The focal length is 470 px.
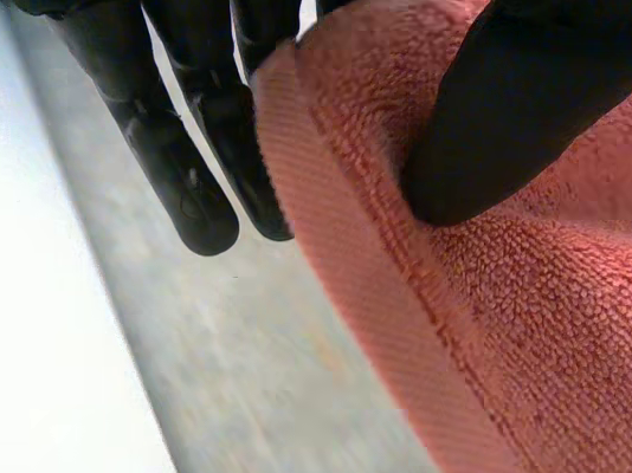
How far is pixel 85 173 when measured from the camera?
802 mm

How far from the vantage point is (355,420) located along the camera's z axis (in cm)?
50.5

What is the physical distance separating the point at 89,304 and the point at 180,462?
0.779 feet

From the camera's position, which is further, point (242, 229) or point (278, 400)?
point (242, 229)

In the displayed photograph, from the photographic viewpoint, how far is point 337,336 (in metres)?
0.552

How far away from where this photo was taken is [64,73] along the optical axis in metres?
0.938

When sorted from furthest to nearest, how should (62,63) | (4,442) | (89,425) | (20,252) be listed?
(62,63) > (20,252) > (89,425) > (4,442)

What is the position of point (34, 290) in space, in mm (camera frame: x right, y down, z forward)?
(-327, 63, 549)

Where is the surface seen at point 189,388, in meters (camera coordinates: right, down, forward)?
(-0.156, 0.190, 0.580)

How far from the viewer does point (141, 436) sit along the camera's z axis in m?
0.541

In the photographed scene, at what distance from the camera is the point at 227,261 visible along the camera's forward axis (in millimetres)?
644

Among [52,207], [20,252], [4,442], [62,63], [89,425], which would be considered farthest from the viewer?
[62,63]

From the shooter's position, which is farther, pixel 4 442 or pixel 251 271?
pixel 251 271

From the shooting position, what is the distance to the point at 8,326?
1.588 feet

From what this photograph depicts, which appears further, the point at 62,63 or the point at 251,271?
the point at 62,63

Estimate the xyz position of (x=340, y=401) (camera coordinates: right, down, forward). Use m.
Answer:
(0.028, 0.186, 0.519)

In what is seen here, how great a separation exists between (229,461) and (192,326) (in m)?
0.176

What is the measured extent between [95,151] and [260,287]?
1.408ft

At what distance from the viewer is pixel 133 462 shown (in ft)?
1.667

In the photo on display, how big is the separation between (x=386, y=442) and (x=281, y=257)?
0.264 m

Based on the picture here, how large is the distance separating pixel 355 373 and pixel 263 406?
116 mm

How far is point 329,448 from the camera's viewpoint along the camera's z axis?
501 mm

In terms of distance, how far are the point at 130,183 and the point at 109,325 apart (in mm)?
246
